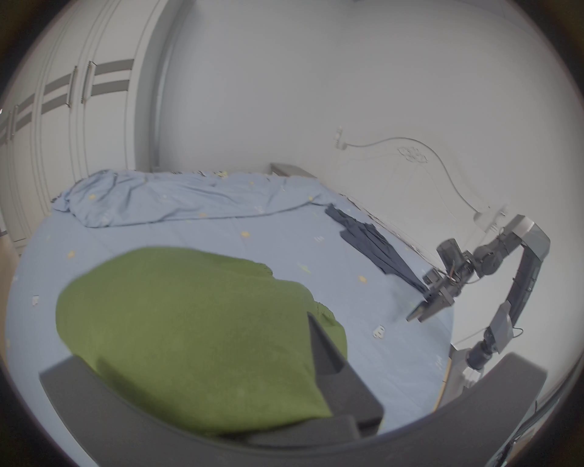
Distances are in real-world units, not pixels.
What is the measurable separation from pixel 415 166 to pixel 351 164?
0.533 meters

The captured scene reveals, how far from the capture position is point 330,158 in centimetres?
141.2

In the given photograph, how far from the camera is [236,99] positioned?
3.516 ft

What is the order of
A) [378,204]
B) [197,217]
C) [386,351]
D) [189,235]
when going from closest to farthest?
1. [386,351]
2. [189,235]
3. [197,217]
4. [378,204]

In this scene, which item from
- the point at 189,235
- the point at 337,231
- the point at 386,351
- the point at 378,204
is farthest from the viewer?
the point at 378,204

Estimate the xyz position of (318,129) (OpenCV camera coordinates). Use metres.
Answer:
(0.278, -1.098, 1.465)

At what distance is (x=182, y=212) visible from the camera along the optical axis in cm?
50.6

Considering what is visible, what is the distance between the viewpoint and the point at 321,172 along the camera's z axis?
4.987ft

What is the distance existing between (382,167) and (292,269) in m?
1.067

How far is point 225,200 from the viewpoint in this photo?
0.622 metres

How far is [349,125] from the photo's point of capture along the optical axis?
117.5cm

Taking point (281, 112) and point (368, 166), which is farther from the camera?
point (281, 112)

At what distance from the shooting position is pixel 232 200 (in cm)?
63.9

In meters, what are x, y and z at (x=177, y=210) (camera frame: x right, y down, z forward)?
(-0.420, -0.084, 0.491)

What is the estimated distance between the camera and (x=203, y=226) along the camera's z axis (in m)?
0.508

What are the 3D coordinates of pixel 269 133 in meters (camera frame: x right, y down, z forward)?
(-0.236, -1.037, 1.438)

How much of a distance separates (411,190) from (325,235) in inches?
29.62

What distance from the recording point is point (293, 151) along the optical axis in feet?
5.675

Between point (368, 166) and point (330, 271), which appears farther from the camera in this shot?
point (368, 166)

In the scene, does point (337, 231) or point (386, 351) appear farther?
point (337, 231)

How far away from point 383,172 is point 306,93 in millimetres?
1194

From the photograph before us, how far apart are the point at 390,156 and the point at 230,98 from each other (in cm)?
139.5

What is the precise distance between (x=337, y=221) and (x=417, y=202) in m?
0.601
